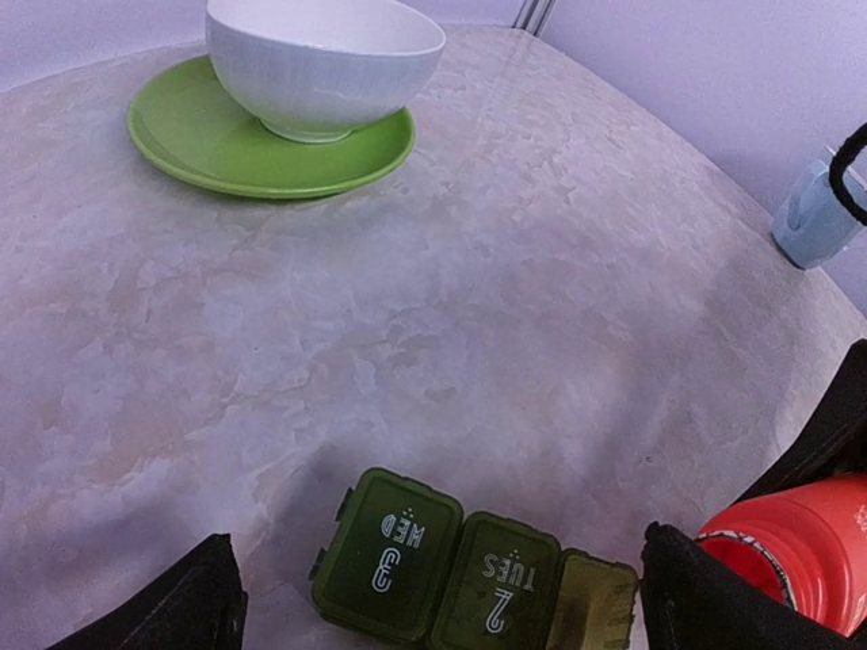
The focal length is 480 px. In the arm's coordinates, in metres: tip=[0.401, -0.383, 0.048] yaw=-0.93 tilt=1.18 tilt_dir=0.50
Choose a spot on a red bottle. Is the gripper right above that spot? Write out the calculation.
Red bottle: pixel (795, 542)
Spot straight below the gripper: (423, 573)
Gap right in the picture ≈ 0.065 m
Gap up in the picture ≈ -0.011 m, ignoring height (the point only appears above the landing spot because of the viewpoint)
Picture right, in the arm's axes = (cos(yaw), sin(yaw)) = (cos(-0.93), sin(-0.93)) = (0.598, -0.802)
Picture up, in the arm's axes = (-sin(yaw), cos(yaw)) = (0.802, 0.598)
Move = gap right × picture right + gap up × picture up = 0.065 × (0.598, -0.802) + (-0.011) × (0.802, 0.598) = (0.030, -0.059) m
New position = tip + move = (0.401, -0.383) + (0.030, -0.059) = (0.431, -0.442) m
Distance to move = √(0.030² + (-0.059)²) = 0.066 m
Lined up (within 0.02 m)? 0.066 ≥ 0.02, so no
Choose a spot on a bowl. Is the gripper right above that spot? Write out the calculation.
Bowl: pixel (320, 68)
Spot straight below the gripper: (423, 573)
Gap right in the picture ≈ -0.054 m
Gap up in the picture ≈ 0.163 m
Picture right, in the arm's axes = (cos(yaw), sin(yaw)) = (cos(-0.93), sin(-0.93)) = (0.598, -0.802)
Picture up, in the arm's axes = (-sin(yaw), cos(yaw)) = (0.802, 0.598)
Move = gap right × picture right + gap up × picture up = -0.054 × (0.598, -0.802) + 0.163 × (0.802, 0.598) = (0.098, 0.141) m
New position = tip + move = (0.401, -0.383) + (0.098, 0.141) = (0.499, -0.242) m
Distance to move = √(0.098² + 0.141²) = 0.172 m
Lined up (within 0.02 m)? 0.172 ≥ 0.02, so no
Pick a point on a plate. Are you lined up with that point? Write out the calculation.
Plate: pixel (191, 129)
Spot straight below the gripper: (423, 573)
Gap right in the picture ≈ -0.119 m
Gap up in the picture ≈ 0.186 m
Picture right, in the arm's axes = (cos(yaw), sin(yaw)) = (cos(-0.93), sin(-0.93)) = (0.598, -0.802)
Picture up, in the arm's axes = (-sin(yaw), cos(yaw)) = (0.802, 0.598)
Move = gap right × picture right + gap up × picture up = -0.119 × (0.598, -0.802) + 0.186 × (0.802, 0.598) = (0.078, 0.207) m
New position = tip + move = (0.401, -0.383) + (0.078, 0.207) = (0.479, -0.176) m
Distance to move = √(0.078² + 0.207²) = 0.221 m
Lined up (within 0.02 m)? 0.221 ≥ 0.02, so no
